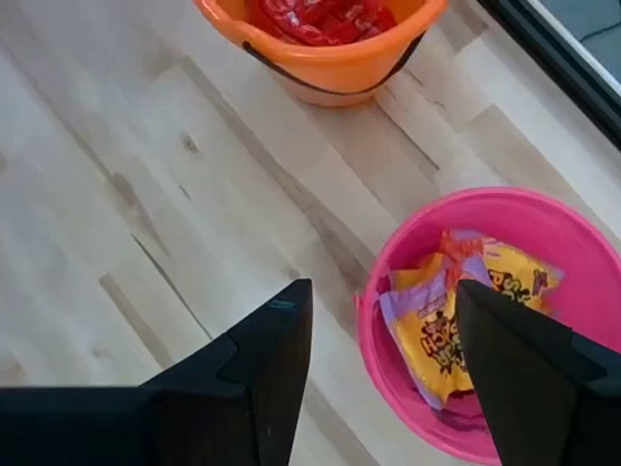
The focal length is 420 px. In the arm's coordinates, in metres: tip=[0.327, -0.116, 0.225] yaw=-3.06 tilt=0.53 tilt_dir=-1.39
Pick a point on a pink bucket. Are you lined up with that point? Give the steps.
Pink bucket: pixel (514, 214)
Spot straight below the gripper: (386, 302)
Offset right in the picture: about 0.075 m
Offset up in the picture: about 0.052 m
Picture right, in the arm's axes = (cos(yaw), sin(yaw)) = (cos(-3.06), sin(-3.06)) = (-0.997, -0.082)
Picture up, in the arm's axes = (-sin(yaw), cos(yaw)) = (0.082, -0.997)
Move = offset right * picture right + offset up * picture up = 0.075 * (-0.997, -0.082) + 0.052 * (0.082, -0.997) = (-0.071, -0.058) m
Goal = tip + move = (0.327, -0.116) + (-0.071, -0.058) = (0.256, -0.174) m
Distance to move = sqrt((-0.071)^2 + (-0.058)^2) = 0.092 m
Lined up (within 0.02 m)? 0.092 >= 0.02, so no
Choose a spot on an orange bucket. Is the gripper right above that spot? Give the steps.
Orange bucket: pixel (333, 77)
Spot straight below the gripper: (386, 302)
Offset right in the picture: about -0.031 m
Offset up in the picture: about 0.126 m
Picture right, in the arm's axes = (cos(yaw), sin(yaw)) = (cos(-3.06), sin(-3.06)) = (-0.997, -0.082)
Picture up, in the arm's axes = (-sin(yaw), cos(yaw)) = (0.082, -0.997)
Move = offset right * picture right + offset up * picture up = -0.031 * (-0.997, -0.082) + 0.126 * (0.082, -0.997) = (0.041, -0.123) m
Goal = tip + move = (0.327, -0.116) + (0.041, -0.123) = (0.368, -0.239) m
Distance to move = sqrt(0.041^2 + (-0.123)^2) = 0.130 m
Lined up (within 0.02 m)? 0.130 >= 0.02, so no
